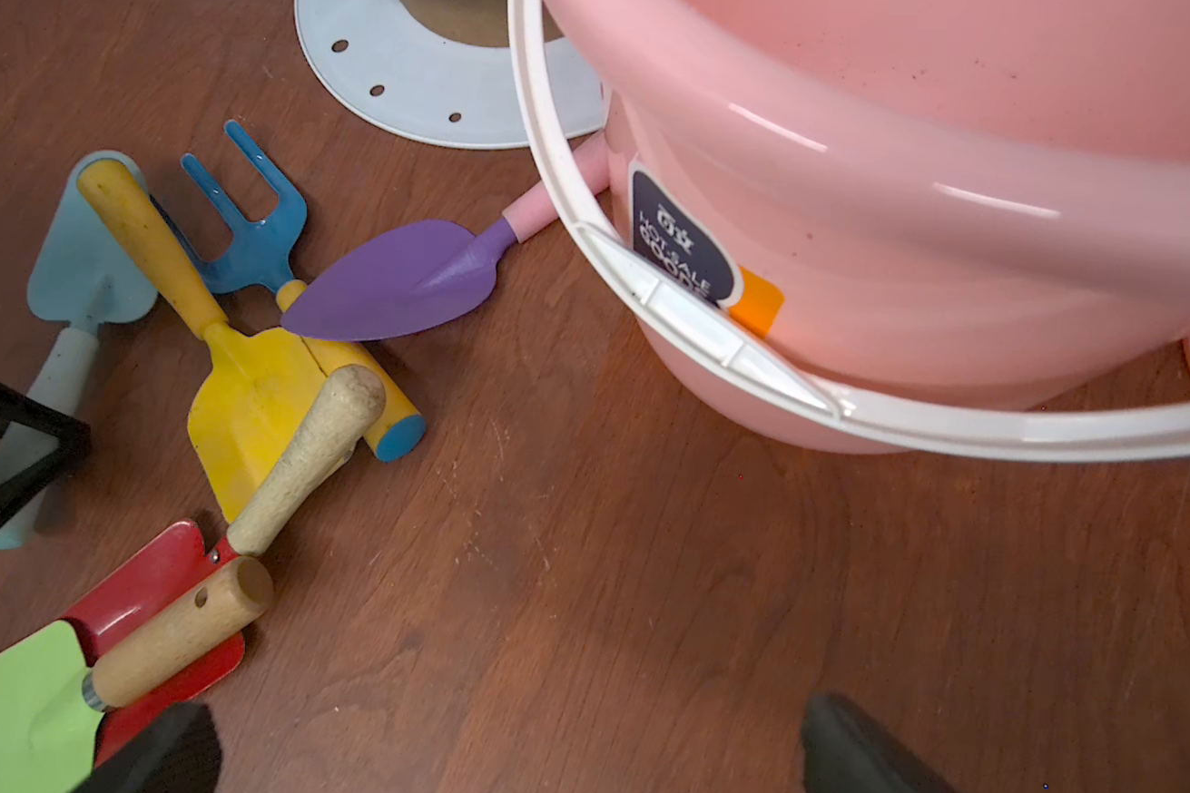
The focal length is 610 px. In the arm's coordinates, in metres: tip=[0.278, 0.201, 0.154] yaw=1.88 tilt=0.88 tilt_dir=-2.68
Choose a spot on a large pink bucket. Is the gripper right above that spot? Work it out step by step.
Large pink bucket: at (1008, 213)
Spot straight below the gripper: (581, 694)
Offset right in the image ≈ 0.070 m
Offset up in the image ≈ 0.061 m
Image right, in the arm's axes = (cos(yaw), sin(yaw)) = (cos(1.88), sin(1.88)) = (-0.304, 0.953)
Image up, in the arm's axes = (-sin(yaw), cos(yaw)) = (-0.953, -0.304)
Move = offset right · image right + offset up · image up = 0.070 · (-0.304, 0.953) + 0.061 · (-0.953, -0.304) = (-0.079, 0.048) m
Target = tip + move = (0.278, 0.201) + (-0.079, 0.048) = (0.199, 0.249) m
Distance to move = √((-0.079)² + 0.048²) = 0.092 m
Lined up (within 0.02 m)? 0.092 ≥ 0.02, so no
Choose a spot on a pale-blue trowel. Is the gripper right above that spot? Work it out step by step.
Pale-blue trowel: at (89, 289)
Spot straight below the gripper: (581, 694)
Offset right in the image ≈ -0.255 m
Offset up in the image ≈ 0.180 m
Image right, in the arm's axes = (cos(yaw), sin(yaw)) = (cos(1.88), sin(1.88)) = (-0.304, 0.953)
Image up, in the arm's axes = (-sin(yaw), cos(yaw)) = (-0.953, -0.304)
Move = offset right · image right + offset up · image up = -0.255 · (-0.304, 0.953) + 0.180 · (-0.953, -0.304) = (-0.094, -0.298) m
Target = tip + move = (0.278, 0.201) + (-0.094, -0.298) = (0.184, -0.097) m
Distance to move = √((-0.094)² + (-0.298)²) = 0.312 m
Lined up (within 0.02 m)? 0.312 ≥ 0.02, so no
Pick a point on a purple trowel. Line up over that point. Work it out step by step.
Purple trowel: at (422, 274)
Spot straight below the gripper: (581, 694)
Offset right in the image ≈ -0.070 m
Offset up in the image ≈ 0.172 m
Image right, in the arm's axes = (cos(yaw), sin(yaw)) = (cos(1.88), sin(1.88)) = (-0.304, 0.953)
Image up, in the arm's axes = (-sin(yaw), cos(yaw)) = (-0.953, -0.304)
Move = offset right · image right + offset up · image up = -0.070 · (-0.304, 0.953) + 0.172 · (-0.953, -0.304) = (-0.143, -0.119) m
Target = tip + move = (0.278, 0.201) + (-0.143, -0.119) = (0.135, 0.082) m
Distance to move = √((-0.143)² + (-0.119)²) = 0.186 m
Lined up to begin with (within 0.02 m)? 0.186 ≥ 0.02, so no
